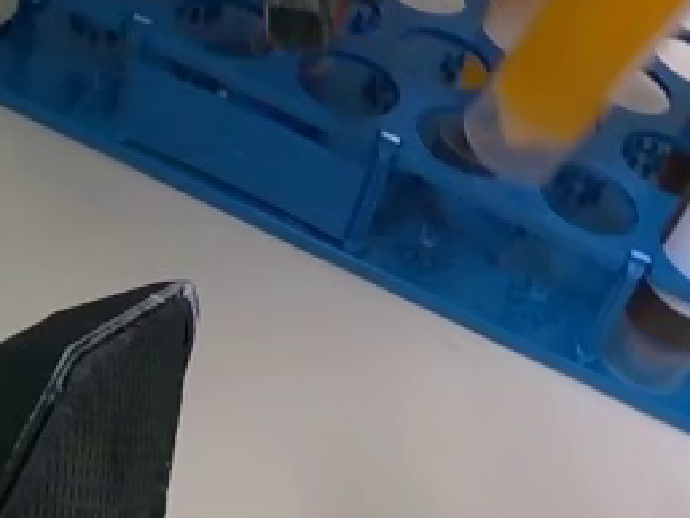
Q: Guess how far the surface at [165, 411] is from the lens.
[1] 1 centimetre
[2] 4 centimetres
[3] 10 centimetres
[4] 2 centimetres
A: 3
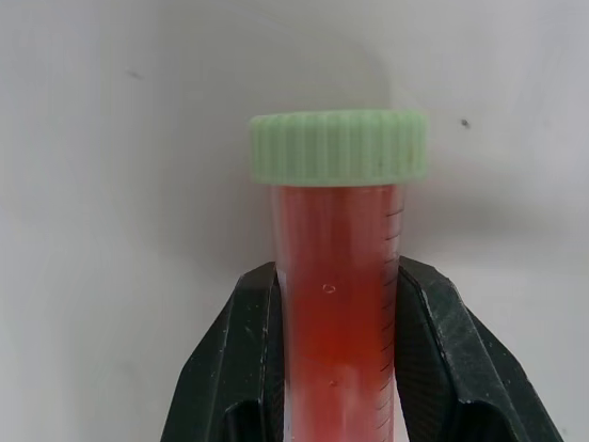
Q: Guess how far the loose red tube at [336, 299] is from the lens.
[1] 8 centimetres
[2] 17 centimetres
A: 1
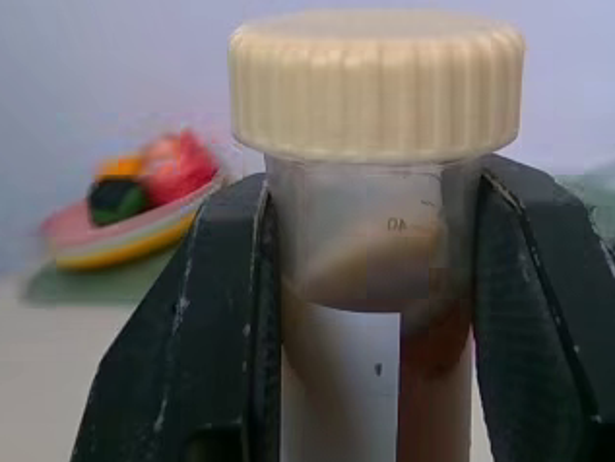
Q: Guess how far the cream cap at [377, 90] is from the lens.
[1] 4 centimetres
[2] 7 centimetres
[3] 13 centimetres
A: 2
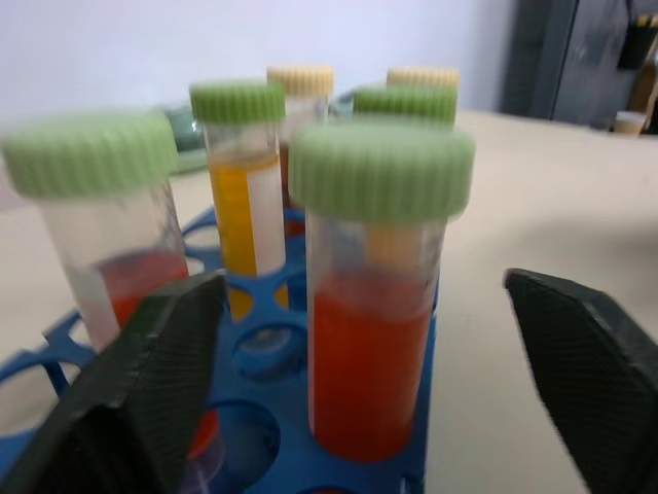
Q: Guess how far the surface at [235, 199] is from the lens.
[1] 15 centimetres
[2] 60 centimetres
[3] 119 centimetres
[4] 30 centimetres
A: 1
